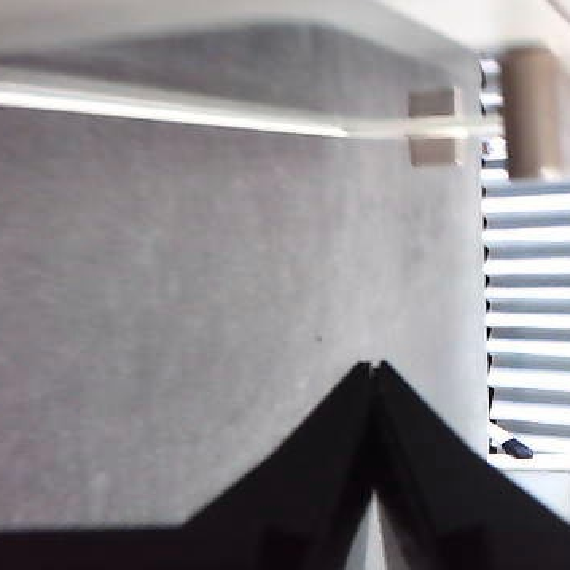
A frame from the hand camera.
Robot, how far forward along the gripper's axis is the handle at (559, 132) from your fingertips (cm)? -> About 5.1 centimeters.
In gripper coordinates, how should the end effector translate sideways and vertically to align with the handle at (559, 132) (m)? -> 0.040 meters to the right / 0.037 meters up.
